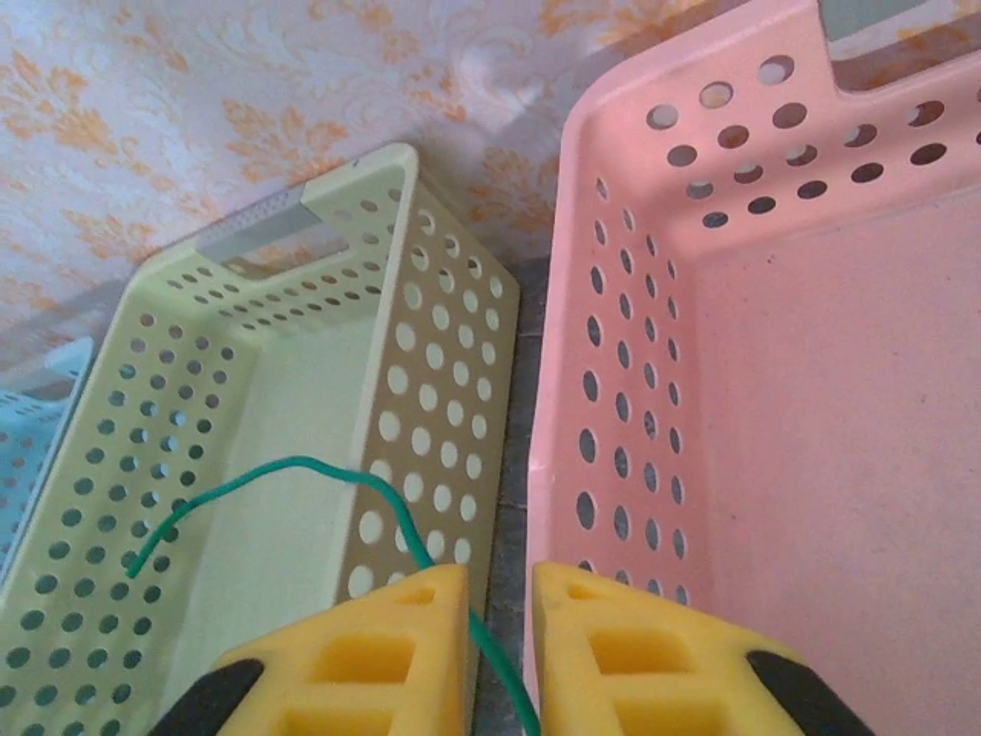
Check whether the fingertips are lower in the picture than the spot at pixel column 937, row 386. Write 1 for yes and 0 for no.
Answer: 1
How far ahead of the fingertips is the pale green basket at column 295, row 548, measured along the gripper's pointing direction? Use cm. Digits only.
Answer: 14.7
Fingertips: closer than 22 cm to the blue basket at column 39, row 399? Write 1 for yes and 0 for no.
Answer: 0
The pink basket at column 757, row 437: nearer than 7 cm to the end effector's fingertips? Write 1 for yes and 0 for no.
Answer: 0
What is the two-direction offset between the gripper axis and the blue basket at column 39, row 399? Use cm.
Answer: left: 31.3; down: 12.7
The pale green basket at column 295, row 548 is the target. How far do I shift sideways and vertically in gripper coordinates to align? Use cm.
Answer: left: 9.6; down: 13.0
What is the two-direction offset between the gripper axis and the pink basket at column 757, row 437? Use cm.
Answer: right: 7.9; down: 2.7
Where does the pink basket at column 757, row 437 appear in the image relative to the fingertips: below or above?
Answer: above
